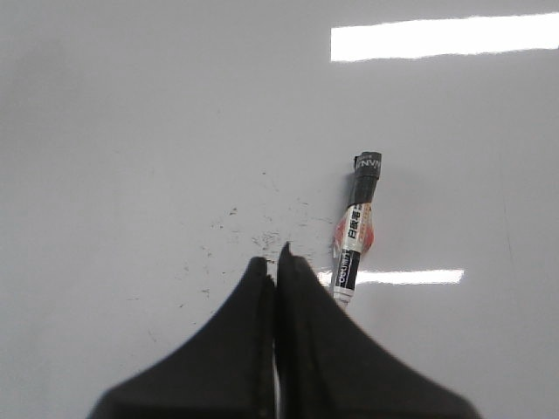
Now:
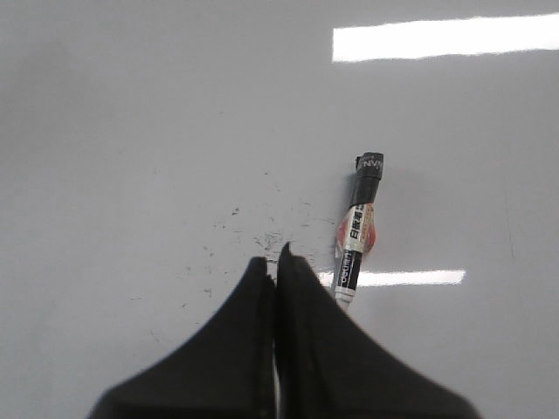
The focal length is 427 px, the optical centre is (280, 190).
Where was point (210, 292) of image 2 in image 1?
[207, 293]
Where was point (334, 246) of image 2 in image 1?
[333, 246]
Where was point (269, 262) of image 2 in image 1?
[268, 262]
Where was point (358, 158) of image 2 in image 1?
[356, 157]
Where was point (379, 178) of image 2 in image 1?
[377, 177]
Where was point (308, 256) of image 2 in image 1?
[307, 256]
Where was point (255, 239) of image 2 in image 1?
[253, 239]
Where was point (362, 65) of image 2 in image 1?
[360, 64]
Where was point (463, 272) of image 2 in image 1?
[461, 272]
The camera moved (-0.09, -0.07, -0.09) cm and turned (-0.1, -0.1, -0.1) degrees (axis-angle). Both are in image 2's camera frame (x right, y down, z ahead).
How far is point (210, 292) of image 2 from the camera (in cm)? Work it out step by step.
Same point in image 1: (207, 293)
Lens distortion: small
Without the rotation = (207, 293) rotated by (0.1, 0.1, 0.1) degrees = (208, 292)
Disparity in x = 208 − 210 = -2 px, too small to triangulate
Depth ≈ 33.6 cm
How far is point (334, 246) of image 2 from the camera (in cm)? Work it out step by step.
Same point in image 1: (333, 246)
Lens distortion: small
Without the rotation = (333, 246) rotated by (0.1, 0.1, 0.1) degrees = (334, 245)
Disparity in y = 245 − 246 = -1 px, too small to triangulate
Depth ≈ 34.4 cm
